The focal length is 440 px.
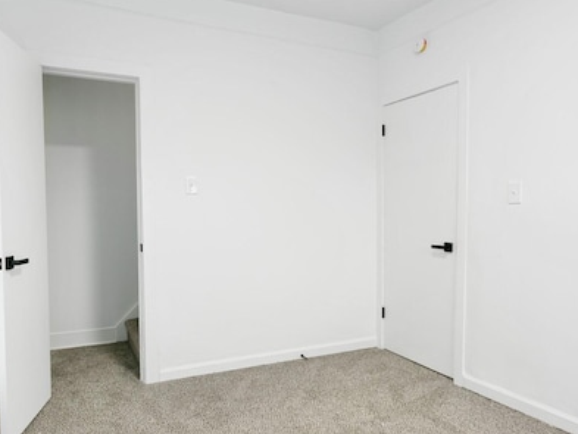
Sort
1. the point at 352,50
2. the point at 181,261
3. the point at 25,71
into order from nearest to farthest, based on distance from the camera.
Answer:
1. the point at 25,71
2. the point at 181,261
3. the point at 352,50

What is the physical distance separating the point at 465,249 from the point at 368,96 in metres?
1.44

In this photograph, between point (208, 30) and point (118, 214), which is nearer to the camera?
point (208, 30)

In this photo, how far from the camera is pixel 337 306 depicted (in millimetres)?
3404

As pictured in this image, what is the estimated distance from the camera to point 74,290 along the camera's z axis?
3573 millimetres

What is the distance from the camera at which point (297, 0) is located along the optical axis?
301 centimetres

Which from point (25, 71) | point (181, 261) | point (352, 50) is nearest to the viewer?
point (25, 71)

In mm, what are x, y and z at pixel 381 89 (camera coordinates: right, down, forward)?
(717, -991, 3490)

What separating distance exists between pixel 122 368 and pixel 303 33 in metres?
2.73

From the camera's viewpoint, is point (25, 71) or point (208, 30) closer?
point (25, 71)

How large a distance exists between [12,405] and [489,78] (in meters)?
3.04

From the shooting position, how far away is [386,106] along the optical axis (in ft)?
11.3

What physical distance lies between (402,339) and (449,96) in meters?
1.76

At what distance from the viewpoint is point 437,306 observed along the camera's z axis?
118 inches

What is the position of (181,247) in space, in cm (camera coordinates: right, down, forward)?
(-71, 21, 286)

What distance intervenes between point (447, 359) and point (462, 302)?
43 centimetres

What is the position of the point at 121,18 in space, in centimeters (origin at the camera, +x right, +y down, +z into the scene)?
(-103, -121, 270)

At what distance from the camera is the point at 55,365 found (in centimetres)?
305

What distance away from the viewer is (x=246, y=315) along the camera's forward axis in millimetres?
3074

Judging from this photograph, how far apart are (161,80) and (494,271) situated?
2339 millimetres

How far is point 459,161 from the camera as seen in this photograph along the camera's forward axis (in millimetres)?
2790

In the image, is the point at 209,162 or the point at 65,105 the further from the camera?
the point at 65,105

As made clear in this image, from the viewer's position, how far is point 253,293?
3105mm
